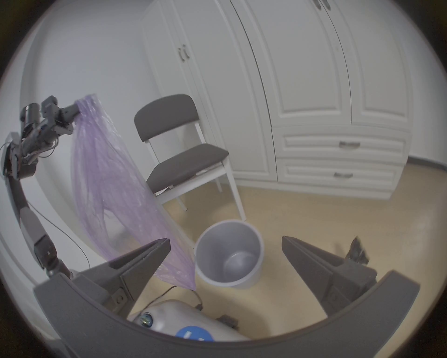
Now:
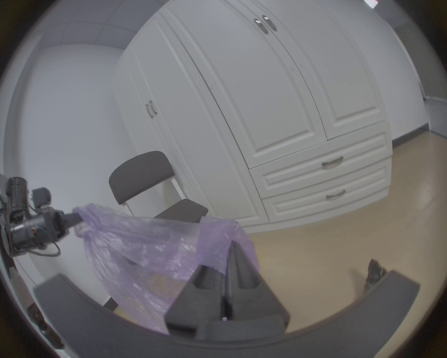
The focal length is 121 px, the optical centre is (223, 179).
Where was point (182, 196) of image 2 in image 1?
[203, 141]
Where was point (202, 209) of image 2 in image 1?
[223, 153]
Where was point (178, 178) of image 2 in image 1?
[201, 123]
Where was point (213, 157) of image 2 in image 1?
[241, 108]
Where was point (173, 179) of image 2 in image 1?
[197, 123]
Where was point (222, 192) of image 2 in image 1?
[241, 144]
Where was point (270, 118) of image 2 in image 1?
[304, 85]
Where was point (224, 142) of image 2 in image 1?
[254, 97]
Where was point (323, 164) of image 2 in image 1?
[340, 143]
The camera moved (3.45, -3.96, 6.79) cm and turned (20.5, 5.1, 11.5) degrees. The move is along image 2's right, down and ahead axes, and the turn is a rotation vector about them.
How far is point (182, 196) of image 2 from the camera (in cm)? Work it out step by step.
Match in image 1: (203, 141)
Lens distortion: small
Corrected for the turn = (203, 141) rotated by (-20.5, -5.1, -11.5) degrees = (190, 191)
Parallax in x = 190 - 182 = 8 px, too small to triangulate
Depth by eye: about 72.9 cm
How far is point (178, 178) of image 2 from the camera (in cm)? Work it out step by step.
Match in image 1: (201, 123)
Lens distortion: small
Corrected for the turn = (201, 123) rotated by (-20.5, -5.1, -11.5) degrees = (186, 175)
Parallax in x = 186 - 178 = 8 px, too small to triangulate
Depth by eye: about 80.7 cm
